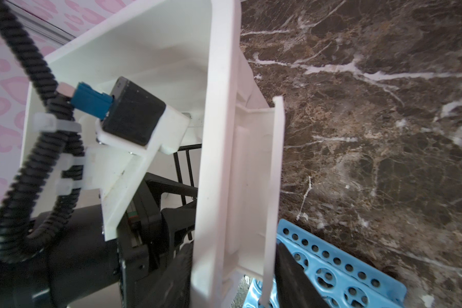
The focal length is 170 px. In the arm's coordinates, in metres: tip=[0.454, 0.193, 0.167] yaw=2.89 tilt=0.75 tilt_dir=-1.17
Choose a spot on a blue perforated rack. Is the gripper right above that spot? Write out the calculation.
Blue perforated rack: pixel (351, 285)
Spot straight below the gripper: (230, 253)
Offset right in the image: about 0.062 m
Offset up in the image: about -0.047 m
Image right, in the arm's axes = (cos(yaw), sin(yaw)) = (cos(2.89), sin(2.89)) = (-0.969, 0.249)
Image up, in the arm's axes = (-sin(yaw), cos(yaw)) = (-0.249, -0.969)
Move = offset right * image right + offset up * image up = 0.062 * (-0.969, 0.249) + (-0.047) * (-0.249, -0.969) = (-0.048, 0.061) m
New position = tip + move = (0.454, 0.193) + (-0.048, 0.061) = (0.406, 0.254) m
Length of the move = sqrt((-0.048)^2 + 0.061^2) = 0.078 m
Lined up (within 0.02 m)? 0.078 >= 0.02, so no
